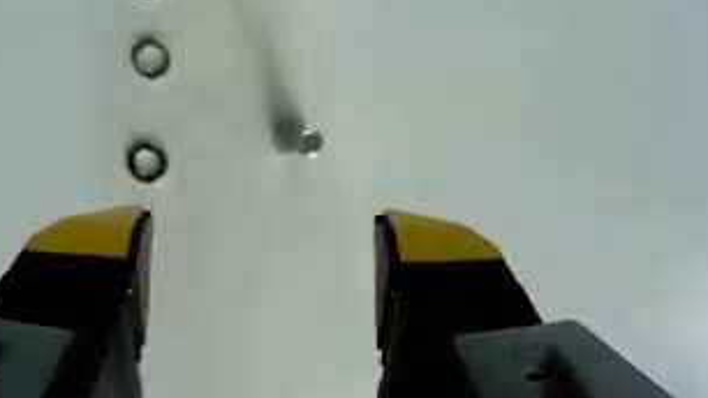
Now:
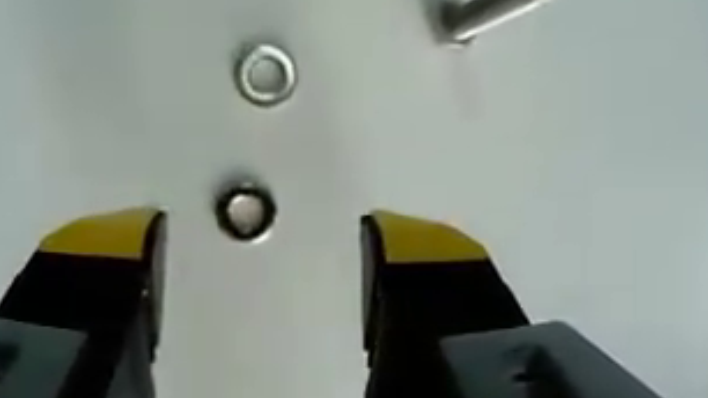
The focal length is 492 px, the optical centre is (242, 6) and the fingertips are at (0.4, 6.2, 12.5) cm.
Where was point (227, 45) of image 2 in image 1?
[120, 139]
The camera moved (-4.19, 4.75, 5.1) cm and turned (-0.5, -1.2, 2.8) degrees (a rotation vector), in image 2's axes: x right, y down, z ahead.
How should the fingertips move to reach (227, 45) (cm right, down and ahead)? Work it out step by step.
In image 1: (120, 139)
Lens distortion: too large to triangulate
Estimated depth: about 15.8 cm
Right of the camera = (x - centre x) * depth / focal length = (227 - 242) * 15.8 / 492 = -0.5 cm
Down from the camera = (y - centre y) * depth / focal length = (45 - 6) * 15.8 / 492 = 1.3 cm
From the fingertips = (right, down, depth) - fingertips = (-0.5, 1.3, 15.8) - (0.4, 6.2, 12.5) = (-0.9, -4.9, 3.3) cm
If I closed now, would that point be between the fingertips? no
